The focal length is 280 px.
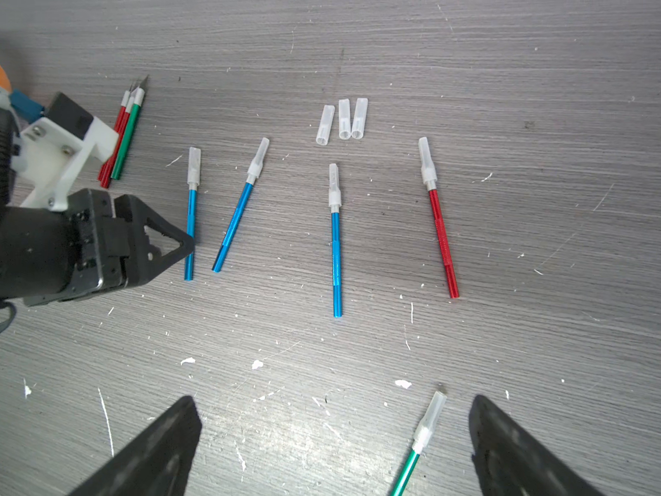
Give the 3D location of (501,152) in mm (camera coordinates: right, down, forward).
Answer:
(163, -85, 259)

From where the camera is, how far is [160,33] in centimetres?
39.6

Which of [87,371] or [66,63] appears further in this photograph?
[66,63]

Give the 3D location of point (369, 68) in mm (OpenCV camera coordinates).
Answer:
(44, -186, 309)

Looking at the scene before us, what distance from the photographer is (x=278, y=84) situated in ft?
1.09

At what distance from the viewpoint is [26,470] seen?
30.9 centimetres

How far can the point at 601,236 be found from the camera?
0.23 meters

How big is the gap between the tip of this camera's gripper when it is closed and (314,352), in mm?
173

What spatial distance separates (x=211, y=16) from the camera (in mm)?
380

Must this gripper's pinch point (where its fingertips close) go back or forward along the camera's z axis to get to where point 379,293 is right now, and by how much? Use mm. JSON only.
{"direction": "forward", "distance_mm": 164}

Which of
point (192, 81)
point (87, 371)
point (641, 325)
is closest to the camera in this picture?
point (641, 325)

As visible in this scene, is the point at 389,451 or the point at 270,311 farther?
the point at 270,311

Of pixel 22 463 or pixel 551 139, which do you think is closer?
pixel 551 139

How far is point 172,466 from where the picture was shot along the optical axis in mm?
81

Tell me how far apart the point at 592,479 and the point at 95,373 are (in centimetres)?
46.9

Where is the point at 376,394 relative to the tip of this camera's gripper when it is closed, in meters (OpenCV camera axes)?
(0.038, 0.070, 0.148)

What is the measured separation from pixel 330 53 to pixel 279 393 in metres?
0.35

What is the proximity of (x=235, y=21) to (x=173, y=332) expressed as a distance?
36.9 cm

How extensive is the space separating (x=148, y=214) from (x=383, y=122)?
0.781 ft

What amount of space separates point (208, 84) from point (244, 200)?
167mm

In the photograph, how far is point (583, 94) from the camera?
25.3cm

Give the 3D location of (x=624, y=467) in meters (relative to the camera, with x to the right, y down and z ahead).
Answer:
(0.215, 0.149, 0.195)

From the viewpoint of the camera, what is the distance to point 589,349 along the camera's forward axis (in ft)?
0.70

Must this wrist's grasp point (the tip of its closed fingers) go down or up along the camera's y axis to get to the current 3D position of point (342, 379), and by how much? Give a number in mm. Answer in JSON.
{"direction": "down", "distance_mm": 61}

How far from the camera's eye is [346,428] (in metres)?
0.24

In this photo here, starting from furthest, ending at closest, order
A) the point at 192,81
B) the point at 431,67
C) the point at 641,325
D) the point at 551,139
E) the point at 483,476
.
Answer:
the point at 192,81 → the point at 431,67 → the point at 551,139 → the point at 641,325 → the point at 483,476

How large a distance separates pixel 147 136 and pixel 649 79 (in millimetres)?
536
